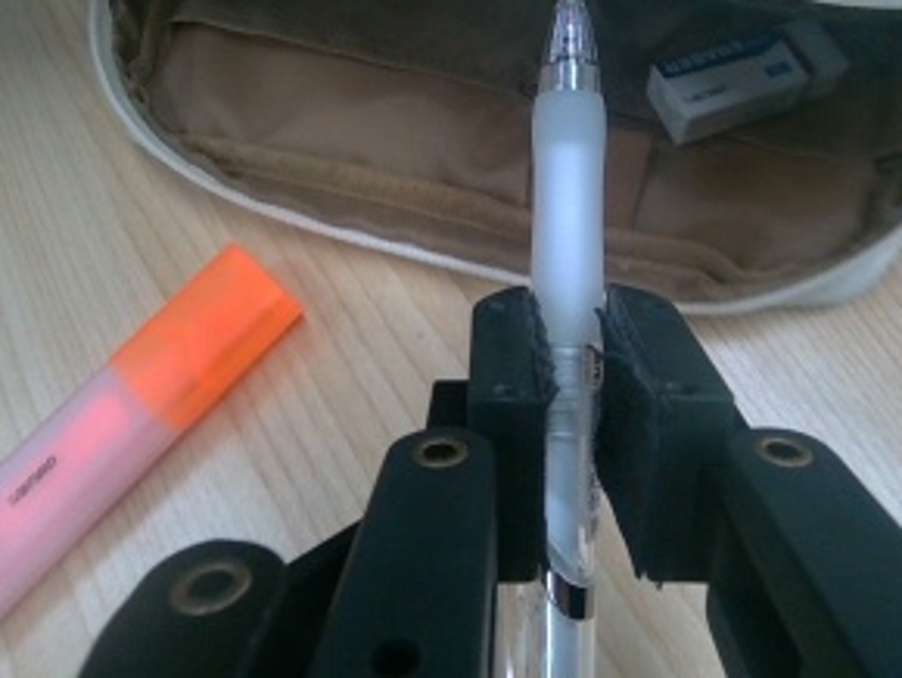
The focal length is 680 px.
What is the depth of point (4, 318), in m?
0.177
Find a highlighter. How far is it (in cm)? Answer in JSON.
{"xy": [85, 446], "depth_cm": 14.7}
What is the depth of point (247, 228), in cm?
17.8
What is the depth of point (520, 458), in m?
0.071
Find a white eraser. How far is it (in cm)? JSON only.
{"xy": [744, 79], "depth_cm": 14.8}
